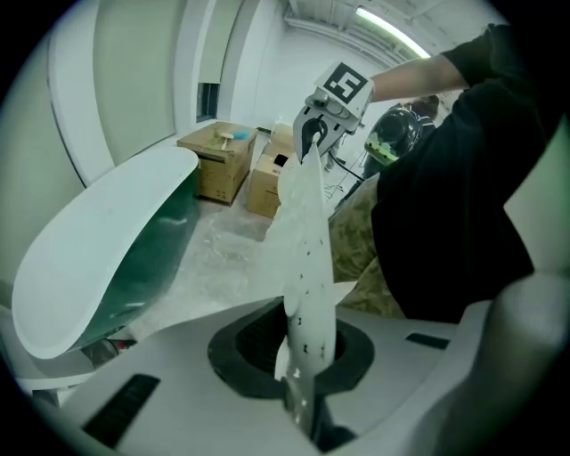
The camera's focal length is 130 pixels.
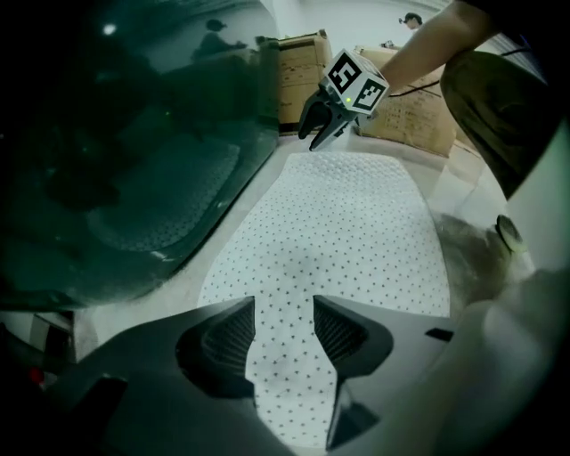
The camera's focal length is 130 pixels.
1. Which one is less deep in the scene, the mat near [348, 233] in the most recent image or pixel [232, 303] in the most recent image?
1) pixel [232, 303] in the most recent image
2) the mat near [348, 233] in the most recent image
1
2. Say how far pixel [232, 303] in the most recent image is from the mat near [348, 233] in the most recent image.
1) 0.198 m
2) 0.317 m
1
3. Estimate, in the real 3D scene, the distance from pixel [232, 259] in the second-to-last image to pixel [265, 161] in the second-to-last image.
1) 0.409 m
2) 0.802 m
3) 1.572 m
2
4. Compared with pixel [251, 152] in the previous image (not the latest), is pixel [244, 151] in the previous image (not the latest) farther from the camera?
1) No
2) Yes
1
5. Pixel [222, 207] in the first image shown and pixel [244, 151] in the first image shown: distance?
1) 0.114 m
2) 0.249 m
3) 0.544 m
3
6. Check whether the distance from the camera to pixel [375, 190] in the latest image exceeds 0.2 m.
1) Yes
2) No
1
